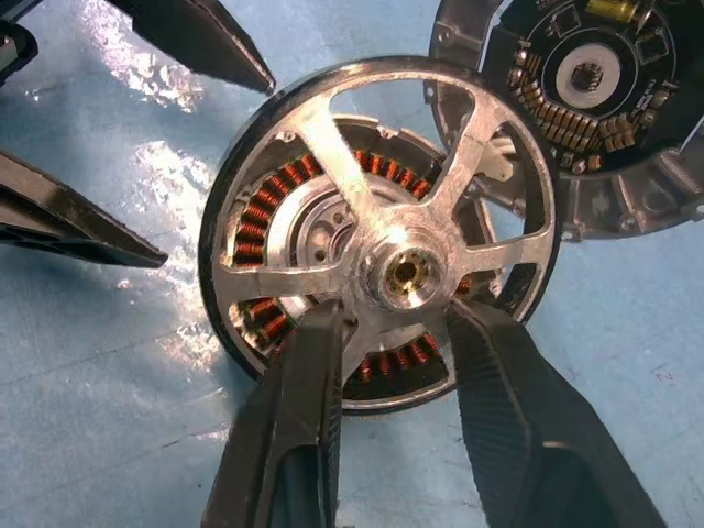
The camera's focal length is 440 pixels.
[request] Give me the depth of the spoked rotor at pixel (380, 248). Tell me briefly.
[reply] It's about 8.9 cm away.
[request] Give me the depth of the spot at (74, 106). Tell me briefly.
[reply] It's about 15.2 cm away.
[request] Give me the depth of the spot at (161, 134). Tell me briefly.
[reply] It's about 16.0 cm away.
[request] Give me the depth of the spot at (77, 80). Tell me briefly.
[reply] It's about 15.4 cm away.
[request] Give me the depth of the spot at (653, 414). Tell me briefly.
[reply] It's about 20.3 cm away.
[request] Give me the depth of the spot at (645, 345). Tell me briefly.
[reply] It's about 21.1 cm away.
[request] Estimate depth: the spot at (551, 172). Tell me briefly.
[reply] 10.1 cm.
